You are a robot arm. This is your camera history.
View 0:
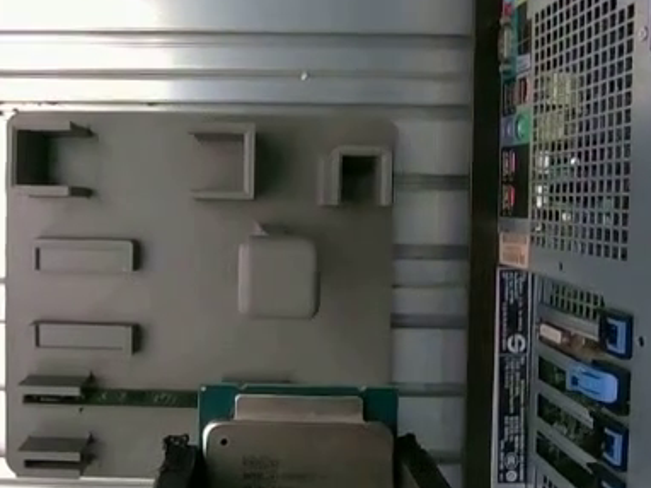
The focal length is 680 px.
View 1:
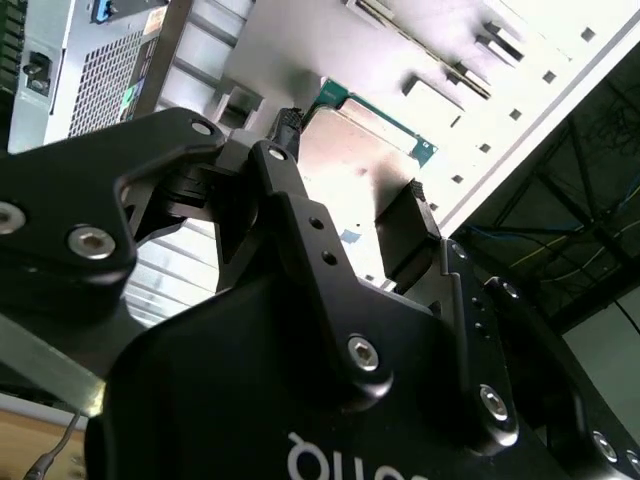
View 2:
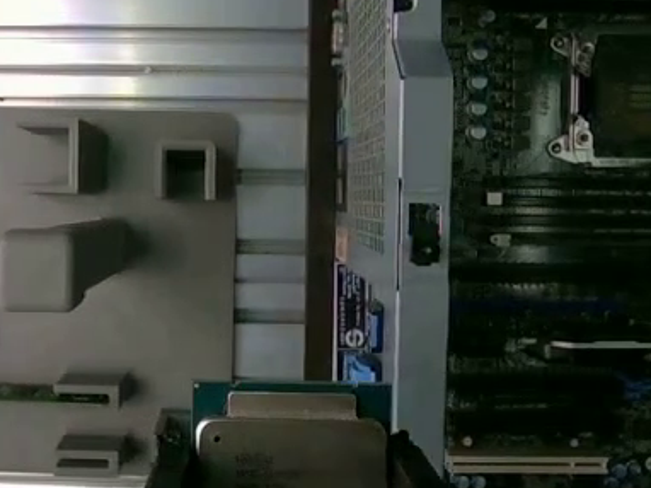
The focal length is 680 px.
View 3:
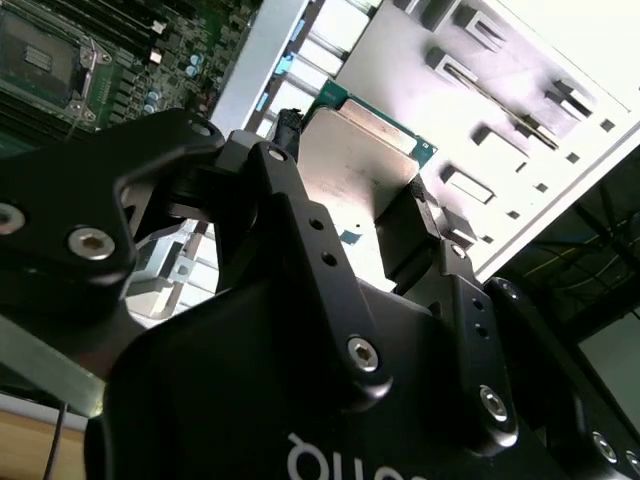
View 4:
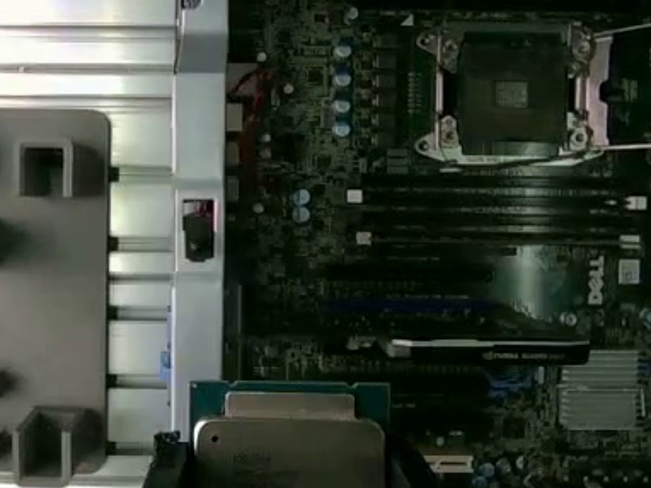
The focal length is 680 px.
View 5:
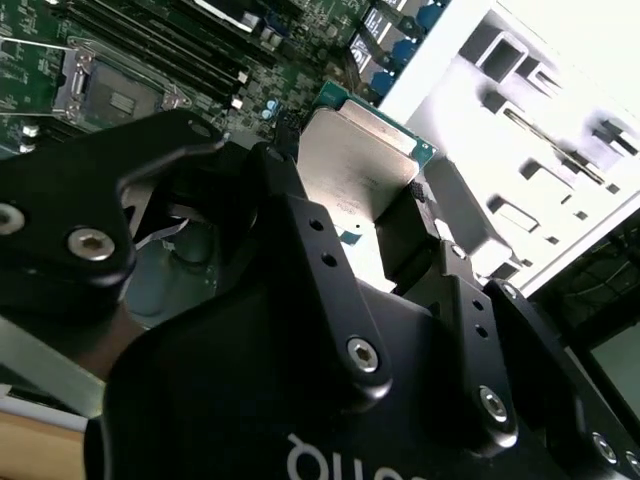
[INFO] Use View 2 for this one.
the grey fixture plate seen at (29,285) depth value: 0.23 m.
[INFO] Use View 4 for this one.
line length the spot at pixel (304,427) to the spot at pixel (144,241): 0.25 m.
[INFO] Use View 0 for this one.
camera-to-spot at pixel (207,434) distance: 0.15 m.
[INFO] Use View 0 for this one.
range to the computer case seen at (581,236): 0.29 m.
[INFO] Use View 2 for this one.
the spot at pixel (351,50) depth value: 0.32 m.
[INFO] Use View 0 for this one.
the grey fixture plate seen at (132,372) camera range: 0.37 m.
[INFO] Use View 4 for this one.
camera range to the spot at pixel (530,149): 0.37 m.
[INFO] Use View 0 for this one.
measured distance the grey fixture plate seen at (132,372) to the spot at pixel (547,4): 0.28 m.
